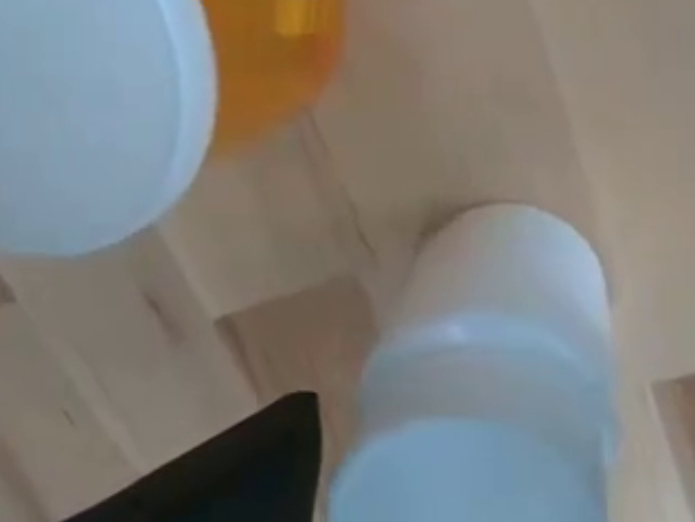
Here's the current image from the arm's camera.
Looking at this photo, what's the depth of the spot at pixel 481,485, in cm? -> 8 centimetres or so.
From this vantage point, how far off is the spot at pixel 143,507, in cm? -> Approximately 7 centimetres.
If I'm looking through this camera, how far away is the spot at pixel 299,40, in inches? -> The depth is 5 inches.
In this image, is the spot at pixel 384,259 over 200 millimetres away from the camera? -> No
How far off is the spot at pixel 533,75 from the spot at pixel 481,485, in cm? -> Looks like 8 centimetres.
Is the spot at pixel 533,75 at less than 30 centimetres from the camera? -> Yes
